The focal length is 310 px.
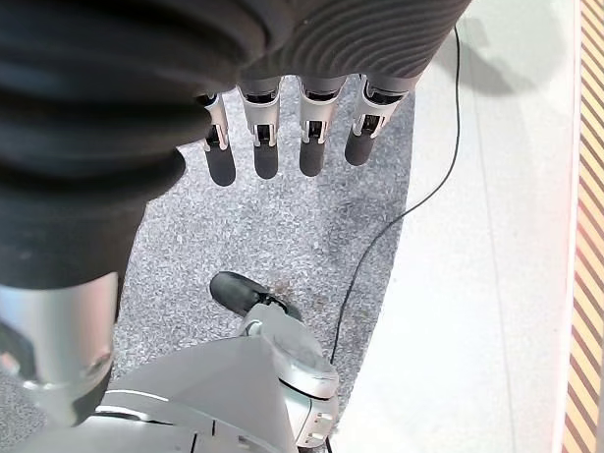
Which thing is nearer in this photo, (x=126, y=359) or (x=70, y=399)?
(x=70, y=399)

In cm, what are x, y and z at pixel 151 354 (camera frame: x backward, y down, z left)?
(-57.9, 24.6, 28.8)

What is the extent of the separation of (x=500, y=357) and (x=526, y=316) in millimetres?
118

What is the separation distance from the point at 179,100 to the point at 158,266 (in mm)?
631

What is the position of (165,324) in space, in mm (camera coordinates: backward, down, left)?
(-597, 195, 268)

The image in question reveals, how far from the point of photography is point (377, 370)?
2.116ft

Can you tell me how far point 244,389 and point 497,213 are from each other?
808mm

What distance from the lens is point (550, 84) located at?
3.096 ft

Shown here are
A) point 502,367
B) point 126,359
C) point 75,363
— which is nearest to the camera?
point 75,363

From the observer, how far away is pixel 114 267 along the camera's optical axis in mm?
61

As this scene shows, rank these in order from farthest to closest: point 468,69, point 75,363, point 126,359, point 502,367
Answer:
1. point 468,69
2. point 502,367
3. point 126,359
4. point 75,363

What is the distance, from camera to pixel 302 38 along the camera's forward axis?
0.081 meters

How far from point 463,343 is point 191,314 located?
0.584m

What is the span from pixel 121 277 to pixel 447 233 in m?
0.786

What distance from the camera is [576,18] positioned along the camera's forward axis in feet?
3.433

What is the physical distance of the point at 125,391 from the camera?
14.6 cm

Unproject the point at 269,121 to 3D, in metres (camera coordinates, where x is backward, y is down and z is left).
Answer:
(-0.147, -0.049, 0.015)

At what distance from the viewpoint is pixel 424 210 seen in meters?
0.755

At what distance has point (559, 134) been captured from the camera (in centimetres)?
90.1

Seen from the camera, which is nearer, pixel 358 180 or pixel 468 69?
pixel 358 180

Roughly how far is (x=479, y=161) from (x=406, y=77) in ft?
2.732

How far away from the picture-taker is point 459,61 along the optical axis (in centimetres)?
89.3

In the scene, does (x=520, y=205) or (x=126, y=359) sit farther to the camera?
(x=520, y=205)
